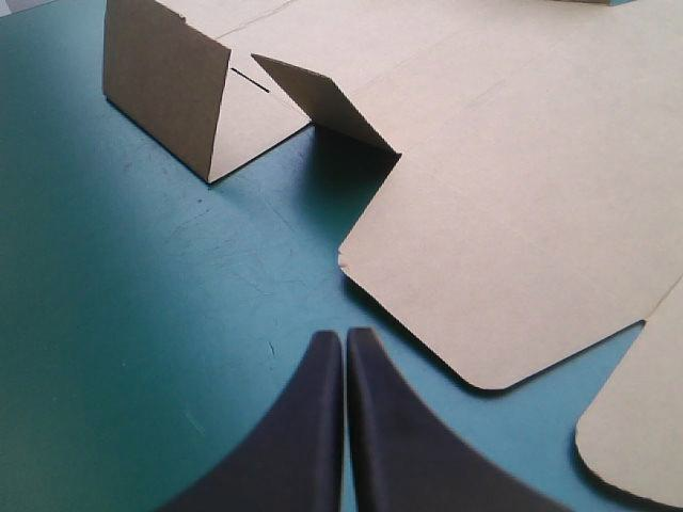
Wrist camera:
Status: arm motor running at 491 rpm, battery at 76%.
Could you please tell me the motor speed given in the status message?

The motor speed is given as 491 rpm.

Does the surface at (32,37) sit beyond the 83 cm mark from the camera? (Y/N)

N.

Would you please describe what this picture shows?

A flattened piece of brown cardboard with cut flaps, some of them folded upward, lies on a smooth surface, with two dark gripper fingers pointing in from the bottom edge.

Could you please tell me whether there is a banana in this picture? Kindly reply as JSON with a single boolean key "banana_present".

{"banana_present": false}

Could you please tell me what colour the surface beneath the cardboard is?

The surface is a dark teal, or blue-green, colour.

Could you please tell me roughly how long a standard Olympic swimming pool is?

About 50 metres.

